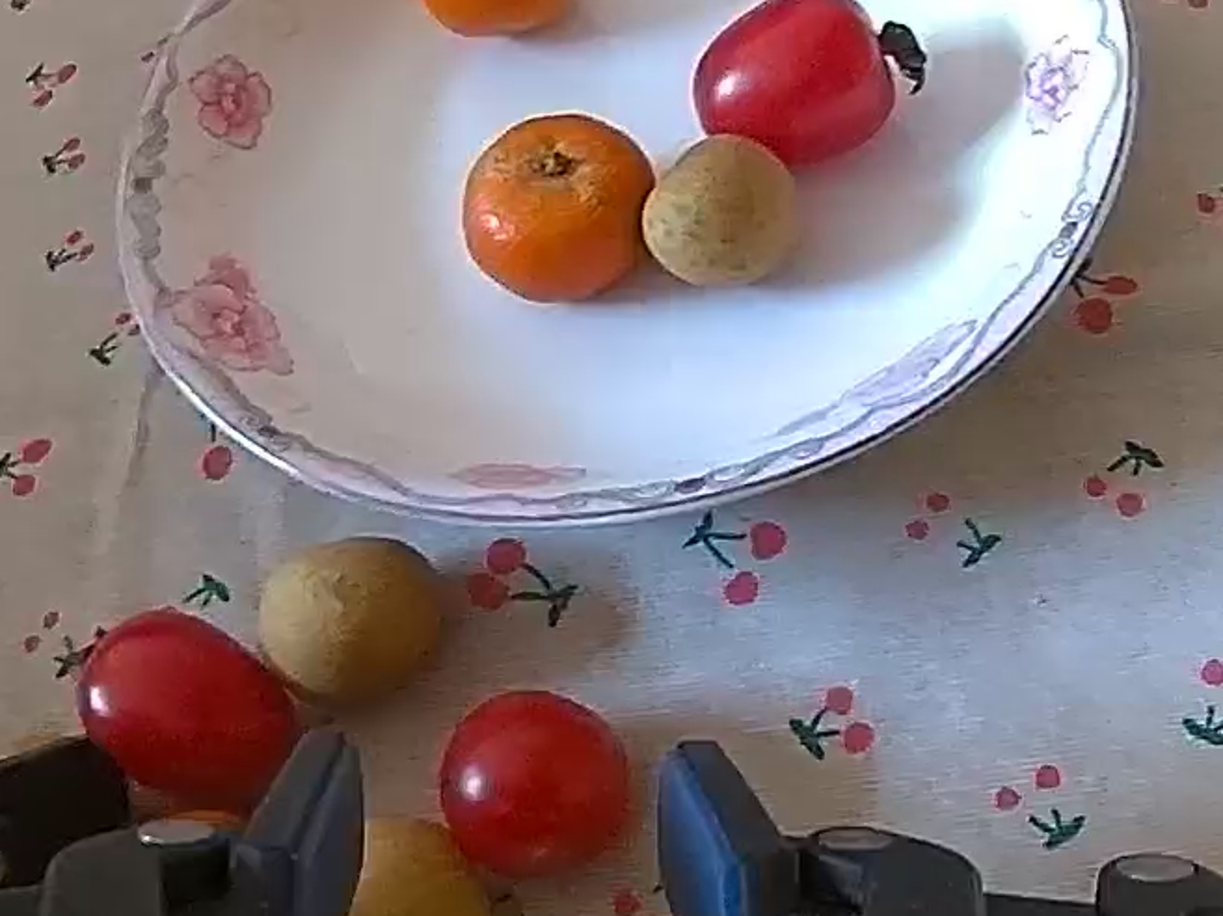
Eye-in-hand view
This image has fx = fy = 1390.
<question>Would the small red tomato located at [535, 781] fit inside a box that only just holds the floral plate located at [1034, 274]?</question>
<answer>Yes.</answer>
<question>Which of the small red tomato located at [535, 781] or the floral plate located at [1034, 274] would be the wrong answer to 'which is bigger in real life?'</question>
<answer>The small red tomato.</answer>
